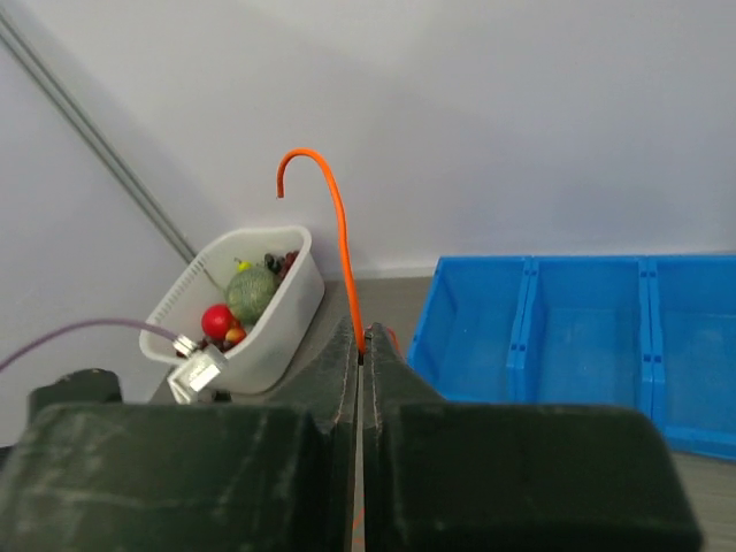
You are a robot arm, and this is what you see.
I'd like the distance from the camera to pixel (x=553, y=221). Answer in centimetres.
77.6cm

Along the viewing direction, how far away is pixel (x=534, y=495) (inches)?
1.2in

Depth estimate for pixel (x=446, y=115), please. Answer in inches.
27.1in

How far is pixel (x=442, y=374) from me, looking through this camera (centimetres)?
72.6cm

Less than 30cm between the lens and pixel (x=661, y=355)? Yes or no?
no

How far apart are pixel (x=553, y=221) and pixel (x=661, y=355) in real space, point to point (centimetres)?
32.0cm

